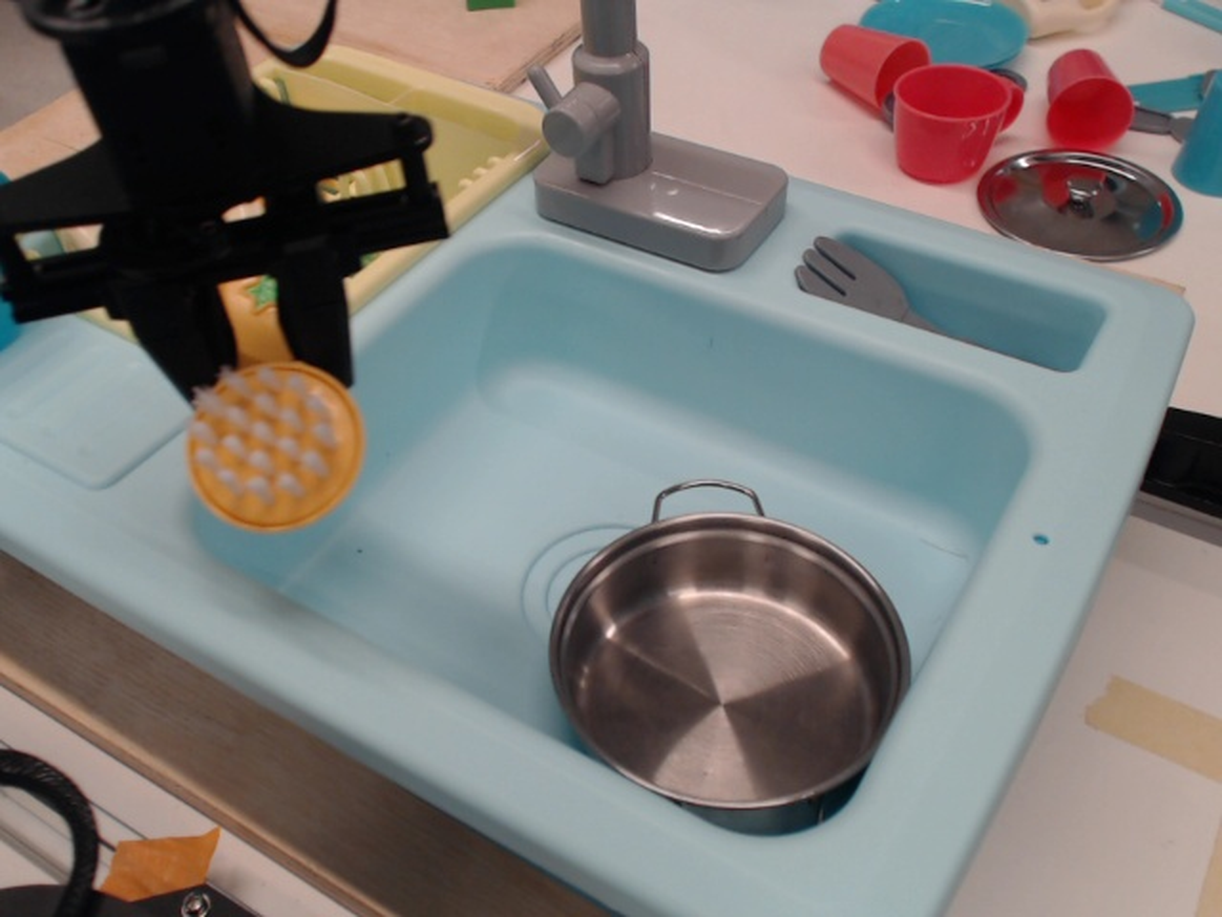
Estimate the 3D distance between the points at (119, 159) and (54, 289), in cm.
4.3
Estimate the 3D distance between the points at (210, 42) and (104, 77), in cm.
2.1
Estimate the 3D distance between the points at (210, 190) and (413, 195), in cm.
4.6
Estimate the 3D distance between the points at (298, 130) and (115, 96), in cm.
4.5
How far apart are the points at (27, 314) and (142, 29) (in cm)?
8.6
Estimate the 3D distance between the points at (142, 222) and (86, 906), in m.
0.154
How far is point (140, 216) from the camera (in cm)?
24.7
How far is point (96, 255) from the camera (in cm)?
26.6
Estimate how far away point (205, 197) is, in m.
0.247
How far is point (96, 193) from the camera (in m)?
0.251
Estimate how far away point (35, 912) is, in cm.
26.3
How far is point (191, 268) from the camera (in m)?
0.267
